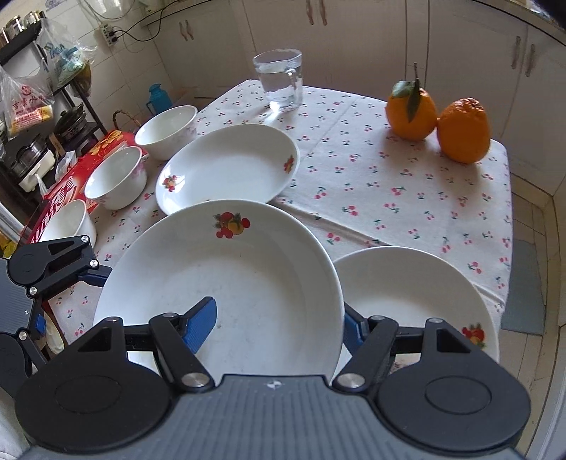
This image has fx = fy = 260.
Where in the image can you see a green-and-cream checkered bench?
I can't see the green-and-cream checkered bench here.
What's the spatial distance between the shallow white fruit-patterned plate at (226, 283) and pixel (259, 189), in inches? Round it. Tell me briefly.
Close to 7 in.
